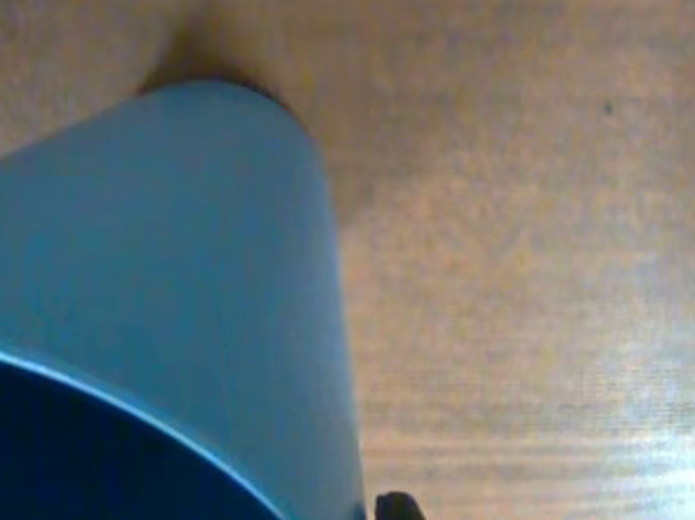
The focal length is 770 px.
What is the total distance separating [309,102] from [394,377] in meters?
0.09

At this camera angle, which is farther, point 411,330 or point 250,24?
point 411,330

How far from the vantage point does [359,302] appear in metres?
0.24

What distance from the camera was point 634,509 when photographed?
26.1 cm

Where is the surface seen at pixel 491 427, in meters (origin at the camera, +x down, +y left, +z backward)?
(0.056, -0.048, -0.253)

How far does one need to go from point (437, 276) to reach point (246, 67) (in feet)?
0.27

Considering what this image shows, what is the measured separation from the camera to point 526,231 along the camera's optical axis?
0.23m

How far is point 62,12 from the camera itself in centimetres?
21.5

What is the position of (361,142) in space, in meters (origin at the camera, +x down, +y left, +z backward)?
(-0.034, -0.004, -0.221)

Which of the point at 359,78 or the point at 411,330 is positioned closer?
the point at 359,78

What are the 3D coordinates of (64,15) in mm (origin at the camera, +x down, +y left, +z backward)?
(-68, 79, -215)

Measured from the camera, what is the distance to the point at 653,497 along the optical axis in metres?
0.26

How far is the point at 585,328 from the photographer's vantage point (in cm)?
23.7

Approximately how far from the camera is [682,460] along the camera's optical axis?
25.2 cm

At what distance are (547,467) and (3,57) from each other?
0.699ft

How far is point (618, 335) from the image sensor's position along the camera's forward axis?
0.24 metres

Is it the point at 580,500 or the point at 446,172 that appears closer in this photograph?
the point at 446,172

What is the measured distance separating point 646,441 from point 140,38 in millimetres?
202

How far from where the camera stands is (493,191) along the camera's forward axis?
0.22 meters

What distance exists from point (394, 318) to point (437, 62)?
8.0 cm

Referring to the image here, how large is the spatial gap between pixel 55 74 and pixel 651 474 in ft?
0.75
